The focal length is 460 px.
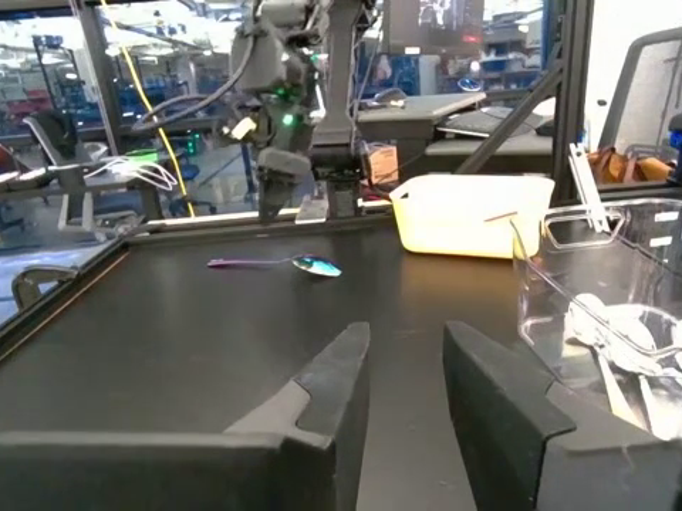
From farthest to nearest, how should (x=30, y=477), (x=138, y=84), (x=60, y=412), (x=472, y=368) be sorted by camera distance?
(x=138, y=84)
(x=60, y=412)
(x=472, y=368)
(x=30, y=477)

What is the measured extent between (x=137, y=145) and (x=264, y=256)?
10.821 feet

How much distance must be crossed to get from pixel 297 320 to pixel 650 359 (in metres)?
0.317

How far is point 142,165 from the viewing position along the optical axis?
2.220m

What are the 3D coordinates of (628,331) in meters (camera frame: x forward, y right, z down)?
(0.391, 0.254, 0.067)

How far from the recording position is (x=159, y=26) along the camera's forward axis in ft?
11.012

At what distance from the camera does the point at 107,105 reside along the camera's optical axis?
132.96 inches

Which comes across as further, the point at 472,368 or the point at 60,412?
the point at 60,412

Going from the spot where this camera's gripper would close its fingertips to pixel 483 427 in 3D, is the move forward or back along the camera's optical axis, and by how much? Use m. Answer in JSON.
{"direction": "back", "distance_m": 0.031}

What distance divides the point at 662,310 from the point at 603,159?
3.335ft

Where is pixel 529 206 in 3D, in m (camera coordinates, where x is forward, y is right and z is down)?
(0.552, 0.230, -0.060)

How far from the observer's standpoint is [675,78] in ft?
3.770

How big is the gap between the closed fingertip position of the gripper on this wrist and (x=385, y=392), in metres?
0.263

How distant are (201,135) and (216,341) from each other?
3.282 metres

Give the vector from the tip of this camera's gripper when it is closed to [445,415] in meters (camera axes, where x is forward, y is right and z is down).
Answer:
(0.217, 0.060, 0.095)

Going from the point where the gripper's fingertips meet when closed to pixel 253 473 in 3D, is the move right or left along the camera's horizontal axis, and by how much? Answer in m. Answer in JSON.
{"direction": "left", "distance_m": 0.022}

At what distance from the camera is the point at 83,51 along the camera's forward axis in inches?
132.51

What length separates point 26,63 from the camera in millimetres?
3372

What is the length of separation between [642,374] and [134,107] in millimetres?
3830

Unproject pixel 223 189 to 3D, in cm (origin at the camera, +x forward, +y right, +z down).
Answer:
(353.2, -88.5, -50.0)

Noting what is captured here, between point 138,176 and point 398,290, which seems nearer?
point 398,290

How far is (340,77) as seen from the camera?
2.210 feet

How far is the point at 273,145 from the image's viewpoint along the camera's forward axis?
0.534m

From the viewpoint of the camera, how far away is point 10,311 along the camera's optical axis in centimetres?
275.4

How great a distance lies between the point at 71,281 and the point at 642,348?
2.122 feet

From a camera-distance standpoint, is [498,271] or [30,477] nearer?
[30,477]

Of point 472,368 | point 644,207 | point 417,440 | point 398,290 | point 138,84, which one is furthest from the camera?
point 138,84
